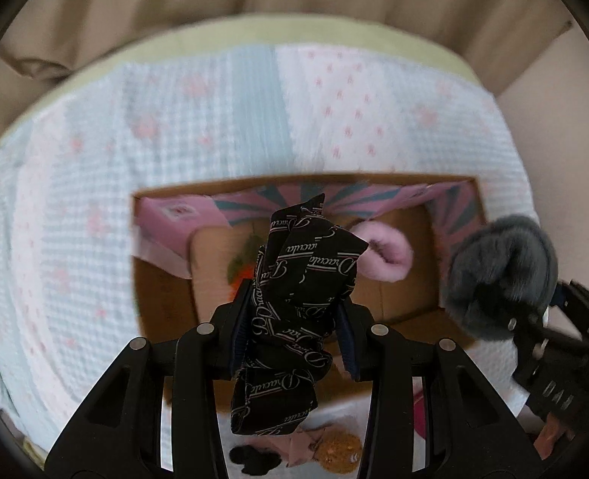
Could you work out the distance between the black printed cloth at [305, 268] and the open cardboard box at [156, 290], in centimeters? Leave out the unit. 13.9
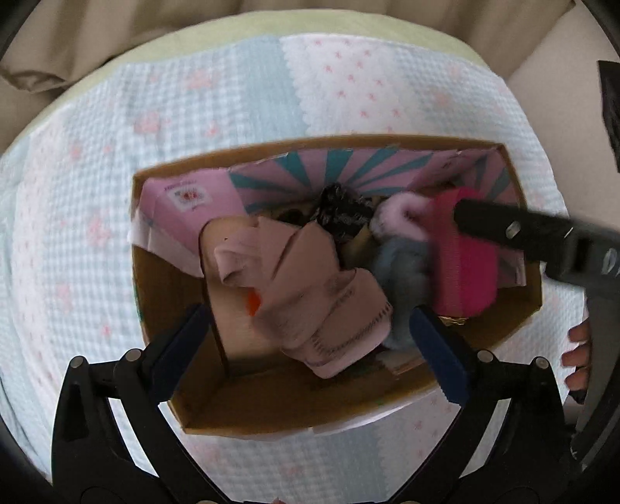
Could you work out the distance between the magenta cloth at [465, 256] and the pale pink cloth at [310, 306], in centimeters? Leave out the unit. 11.9
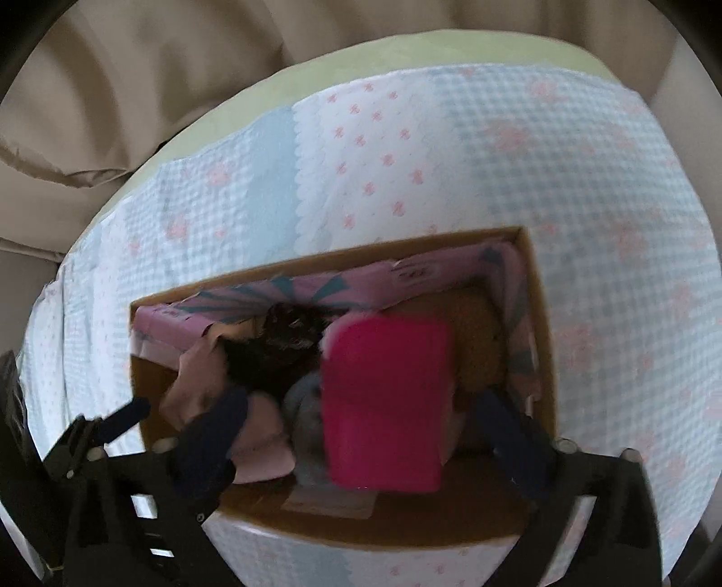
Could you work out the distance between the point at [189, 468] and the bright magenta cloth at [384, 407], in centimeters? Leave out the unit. 9.8
